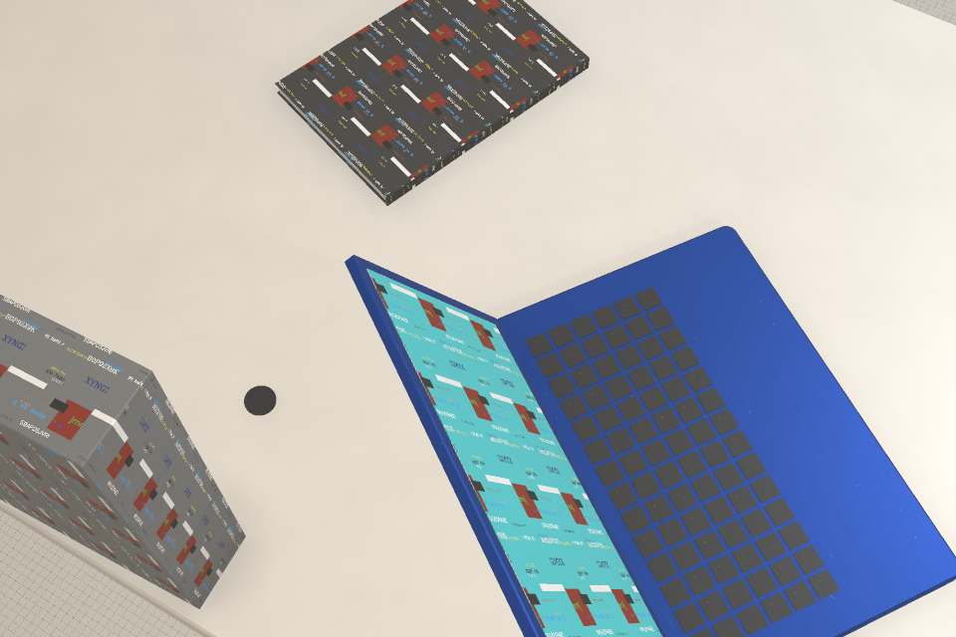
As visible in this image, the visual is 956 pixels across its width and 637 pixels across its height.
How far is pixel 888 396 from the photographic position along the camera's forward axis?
0.874 meters

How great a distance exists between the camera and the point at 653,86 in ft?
3.327

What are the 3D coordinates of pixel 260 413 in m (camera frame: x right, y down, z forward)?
(-0.162, 0.071, 0.863)

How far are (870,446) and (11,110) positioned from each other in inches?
29.80

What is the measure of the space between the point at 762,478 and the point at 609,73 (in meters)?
0.392

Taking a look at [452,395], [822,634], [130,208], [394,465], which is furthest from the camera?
[130,208]

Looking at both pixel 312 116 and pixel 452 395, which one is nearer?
pixel 452 395

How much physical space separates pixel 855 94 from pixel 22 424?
0.752m

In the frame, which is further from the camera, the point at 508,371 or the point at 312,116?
the point at 312,116

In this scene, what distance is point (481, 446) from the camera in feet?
2.319

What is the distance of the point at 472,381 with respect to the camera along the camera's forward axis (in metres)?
0.762

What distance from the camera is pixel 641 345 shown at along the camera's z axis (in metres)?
0.879

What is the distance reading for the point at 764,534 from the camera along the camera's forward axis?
0.810 m

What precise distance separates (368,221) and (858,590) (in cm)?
46.6

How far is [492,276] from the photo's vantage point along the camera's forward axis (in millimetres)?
922

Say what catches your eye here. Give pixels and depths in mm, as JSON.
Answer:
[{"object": "coin", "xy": [260, 400], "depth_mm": 868}]

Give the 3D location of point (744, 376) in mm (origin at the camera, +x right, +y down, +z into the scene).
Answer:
(200, 44, 868)

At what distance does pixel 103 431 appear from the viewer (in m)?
0.564
